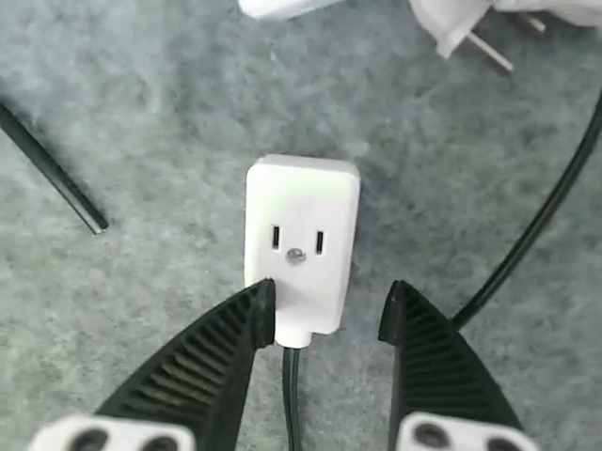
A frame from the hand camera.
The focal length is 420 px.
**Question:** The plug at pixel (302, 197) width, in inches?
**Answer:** About 1.2 in

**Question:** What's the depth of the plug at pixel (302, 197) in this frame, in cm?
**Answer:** About 11.6 cm

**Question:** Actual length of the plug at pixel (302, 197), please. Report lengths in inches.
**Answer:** About 2.3 in

